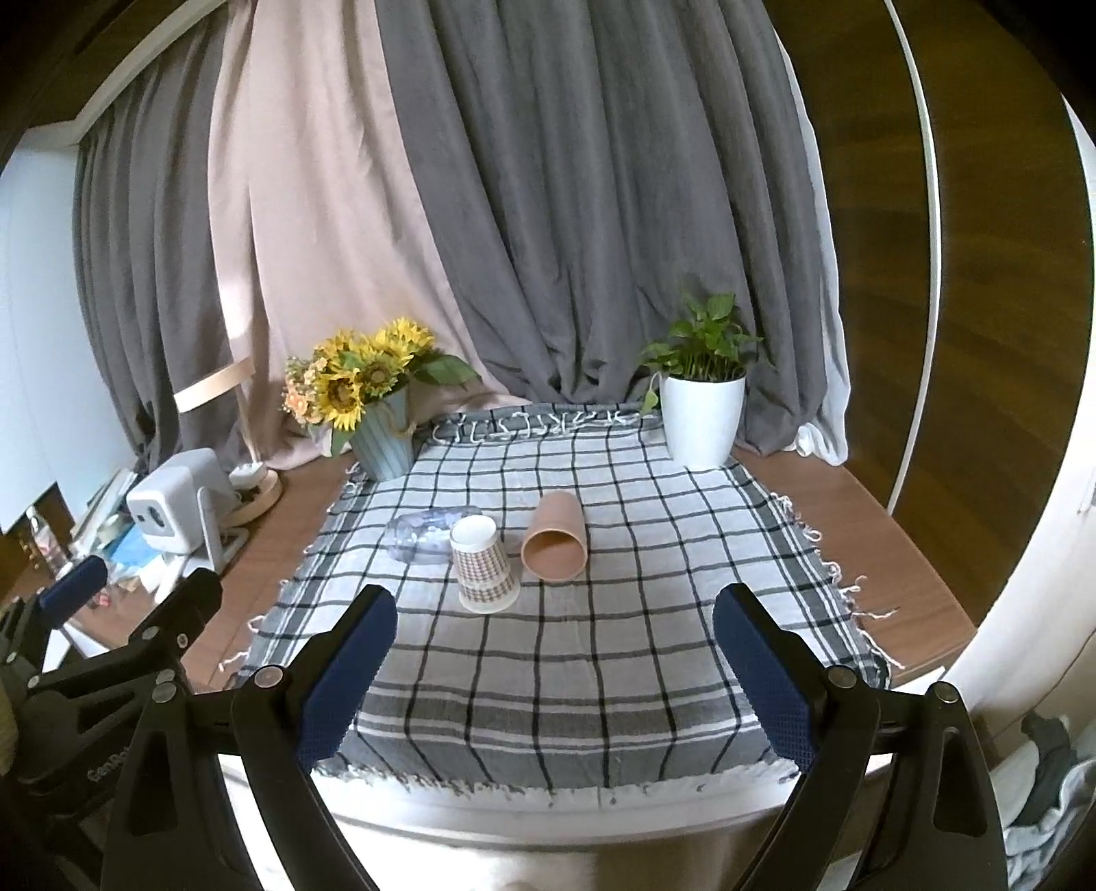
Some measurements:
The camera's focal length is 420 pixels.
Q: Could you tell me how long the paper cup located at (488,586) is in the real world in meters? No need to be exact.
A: roughly 0.11 m
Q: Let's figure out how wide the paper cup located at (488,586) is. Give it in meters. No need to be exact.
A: roughly 0.06 m
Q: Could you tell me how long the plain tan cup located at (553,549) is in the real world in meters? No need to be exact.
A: roughly 0.11 m
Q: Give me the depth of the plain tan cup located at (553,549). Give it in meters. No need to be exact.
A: roughly 0.51 m
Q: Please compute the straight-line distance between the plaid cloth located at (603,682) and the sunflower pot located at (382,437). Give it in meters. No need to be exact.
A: roughly 0.54 m
